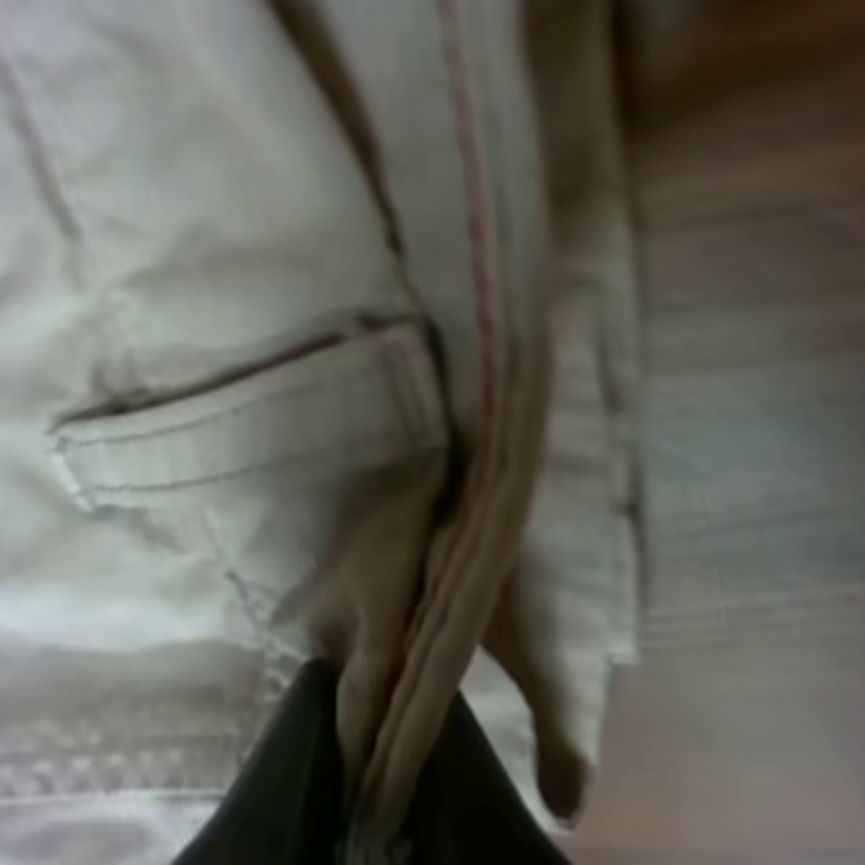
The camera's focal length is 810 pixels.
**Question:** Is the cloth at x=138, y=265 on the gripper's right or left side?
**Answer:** left

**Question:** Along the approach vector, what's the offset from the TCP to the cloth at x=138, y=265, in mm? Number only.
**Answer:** 51

